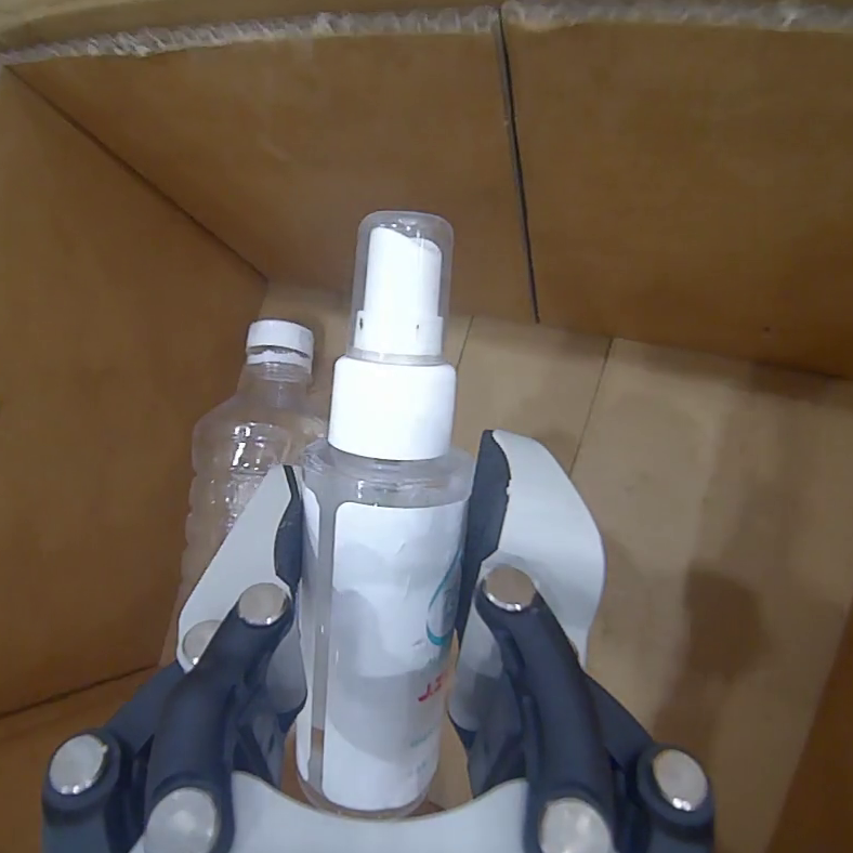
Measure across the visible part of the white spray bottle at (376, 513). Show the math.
True size ≈ 3.3 cm
Opposite edges: (305, 511), (464, 516)
Size in the image = √((464 - 305)² + (516 - 511)²) = 159 px
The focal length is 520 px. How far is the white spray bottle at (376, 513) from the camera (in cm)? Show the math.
Depth = focal length × true size / size in the image = 520 × 3.3 / 159 = 10.8 cm
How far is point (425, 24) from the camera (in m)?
0.094
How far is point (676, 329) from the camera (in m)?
0.195
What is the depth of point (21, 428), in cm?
17.8
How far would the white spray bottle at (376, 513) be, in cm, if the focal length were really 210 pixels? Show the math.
Depth = focal length × true size / size in the image = 210 × 3.3 / 159 = 4.4 cm
